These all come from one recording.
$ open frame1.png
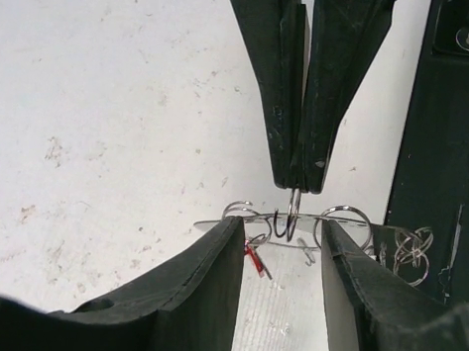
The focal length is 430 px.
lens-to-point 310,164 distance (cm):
14.4
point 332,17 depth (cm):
11.7
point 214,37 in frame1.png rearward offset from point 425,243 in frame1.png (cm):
13.2
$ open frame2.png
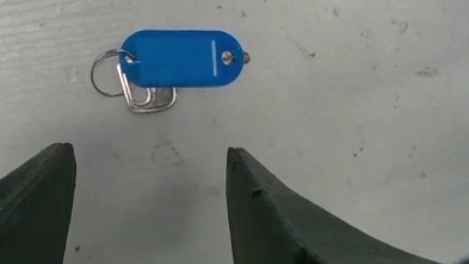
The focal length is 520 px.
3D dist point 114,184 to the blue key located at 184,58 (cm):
5.5
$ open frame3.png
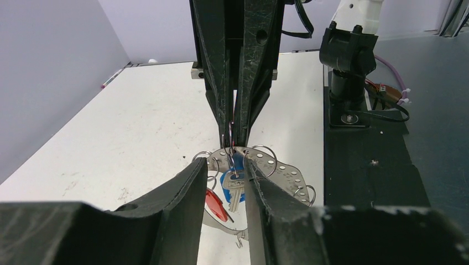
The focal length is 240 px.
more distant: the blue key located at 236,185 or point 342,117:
point 342,117
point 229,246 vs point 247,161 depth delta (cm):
19.8
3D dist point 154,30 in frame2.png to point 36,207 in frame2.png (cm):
10.8
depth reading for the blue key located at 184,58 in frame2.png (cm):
19.7
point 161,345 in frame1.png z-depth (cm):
6.4
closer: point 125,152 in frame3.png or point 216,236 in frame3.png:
point 216,236 in frame3.png
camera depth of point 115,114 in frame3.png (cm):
66.8
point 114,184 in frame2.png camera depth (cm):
19.5
